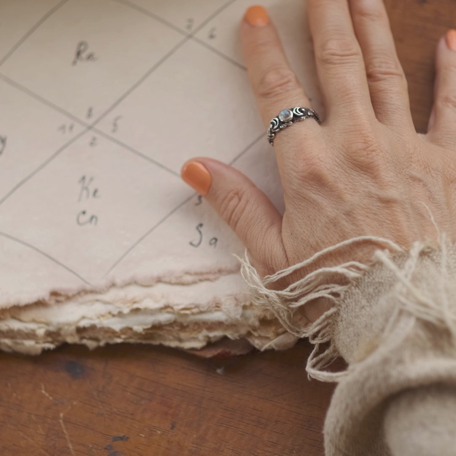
In this picture, how far from the camera is the surface at (441, 331) in cm? Roughly is fine. Leave out the unit. Answer: 19
Tell me how far into the scene the surface at (310, 132) sits, measured from the camera. In cm, please. Roughly is fine. Leave out the unit. Answer: 24
Range to the silver ring at (289, 120) in cm? Roughly is fine. Leave out the unit. Answer: 24
Does the surface at (255, 147) sit beyond the 50 centimeters mark from the camera? Answer: No
What's the camera depth reading for the surface at (44, 356) in cm? Roughly is fine. Leave out the unit. Answer: 27
Report the point-to-point distance between the silver ring at (289, 120) and the surface at (310, 132). In cm, please. Roughly is fine. Leave out the unit. Answer: 1
